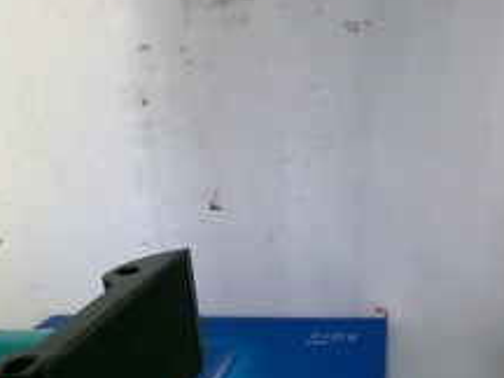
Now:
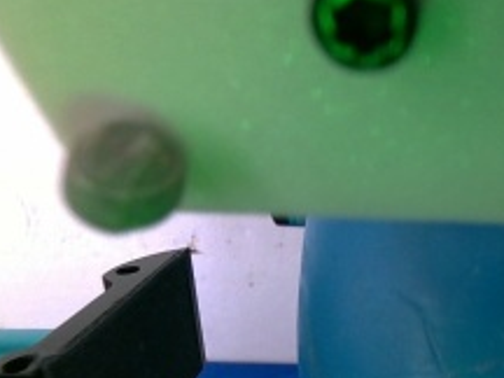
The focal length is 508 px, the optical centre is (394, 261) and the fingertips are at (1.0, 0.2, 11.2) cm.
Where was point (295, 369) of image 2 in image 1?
[314, 321]
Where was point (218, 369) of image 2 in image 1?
[240, 323]
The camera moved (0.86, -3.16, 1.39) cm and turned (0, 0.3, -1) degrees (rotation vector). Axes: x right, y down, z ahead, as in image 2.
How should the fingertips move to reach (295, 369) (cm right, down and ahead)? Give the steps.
Match in image 1: (314, 321)
Lens distortion: small
With the camera's turn undone = (314, 321) rotated by (0, -0.3, 1) degrees = (310, 320)
Parallax in y = 320 − 369 = -49 px
Pixels from centre = 320 − 261 = 59 px
Depth = (focal length × move down − pixels from centre × move ahead) / parallax = (508 × (-3.16) − 59 × 1.39) / (-49) = (-1605.28 − 82.01) / (-49) = -1687.29 / (-49) = 34.4 cm
Right of the camera = (x − centre x) × depth / focal length = (295 − 394) × 34.4 / 508 = -6.7 cm
Down from the camera = (y − centre y) × depth / focal length = (369 − 261) × 34.4 / 508 = 7.3 cm
Offset = (right, down, depth) − fingertips = (-6.7, 7.3, 34.4) − (1.0, 0.2, 11.2) = (-7.7, 7.1, 23.2) cm
Would the fingertips close on that exact spot? no
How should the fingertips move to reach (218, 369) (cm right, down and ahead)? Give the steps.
Match in image 1: (240, 323)
Lens distortion: small
With the camera's turn undone = (240, 323) rotated by (0, -0.3, 1) degrees = (236, 320)
Parallax in y = 320 − 369 = -49 px
Pixels from centre = 320 − 261 = 59 px
Depth = (focal length × move down − pixels from centre × move ahead) / parallax = (508 × (-3.16) − 59 × 1.39) / (-49) = (-1605.28 − 82.01) / (-49) = -1687.29 / (-49) = 34.4 cm
Right of the camera = (x − centre x) × depth / focal length = (218 − 394) × 34.4 / 508 = -11.9 cm
Down from the camera = (y − centre y) × depth / focal length = (369 − 261) × 34.4 / 508 = 7.3 cm
Offset = (right, down, depth) − fingertips = (-11.9, 7.3, 34.4) − (1.0, 0.2, 11.2) = (-12.9, 7.1, 23.2) cm
Would the fingertips close on that exact spot? no
